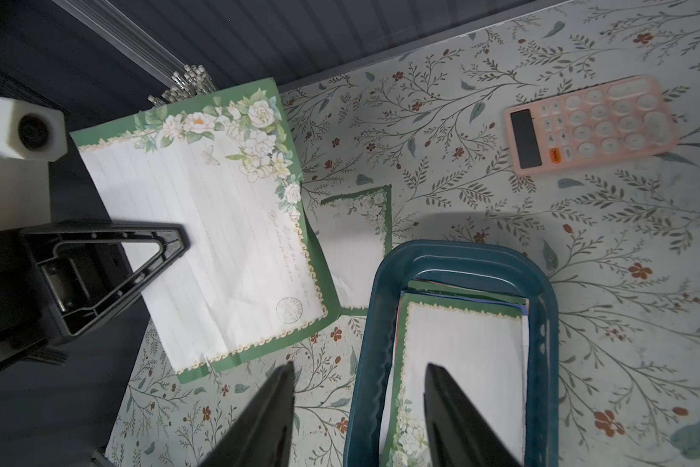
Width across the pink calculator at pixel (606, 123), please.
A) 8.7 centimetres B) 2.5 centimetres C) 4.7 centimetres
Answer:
A
